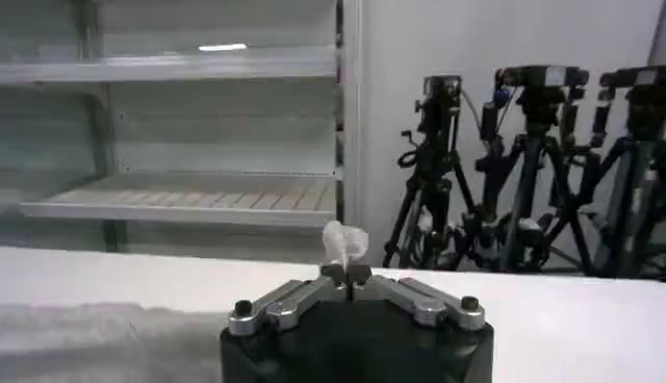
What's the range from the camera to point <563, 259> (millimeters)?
About 1169 mm
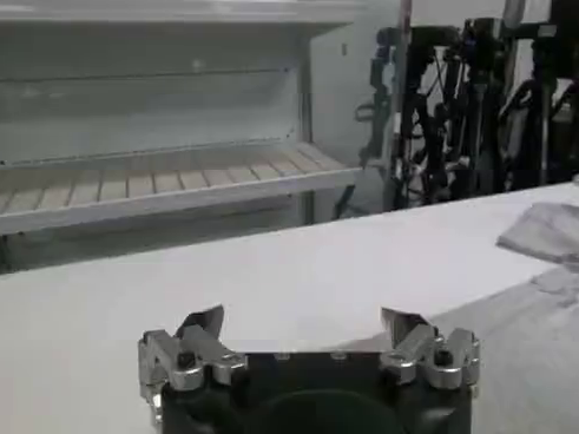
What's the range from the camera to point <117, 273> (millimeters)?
About 416 mm
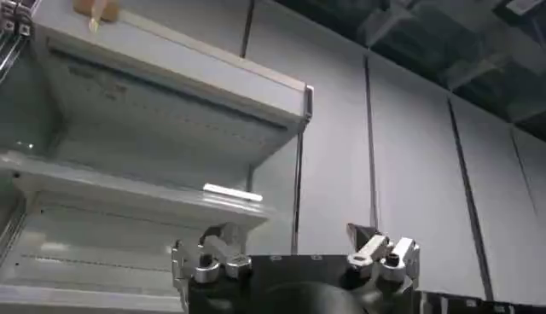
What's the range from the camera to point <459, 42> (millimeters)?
About 2732 mm
